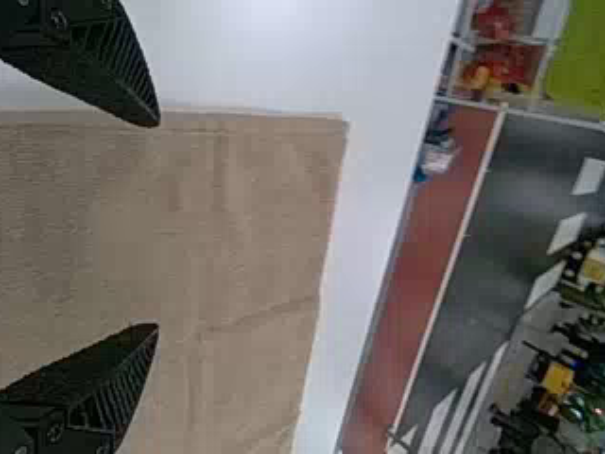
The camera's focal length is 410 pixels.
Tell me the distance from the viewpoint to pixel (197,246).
0.33 m

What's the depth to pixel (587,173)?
5.60 m

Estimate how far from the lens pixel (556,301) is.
7.08 m

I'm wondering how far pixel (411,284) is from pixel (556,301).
5.89 m

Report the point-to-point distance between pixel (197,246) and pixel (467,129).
2.48 m

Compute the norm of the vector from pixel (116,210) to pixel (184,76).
0.10 m

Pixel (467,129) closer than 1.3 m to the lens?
no

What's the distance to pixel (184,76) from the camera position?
0.27 m

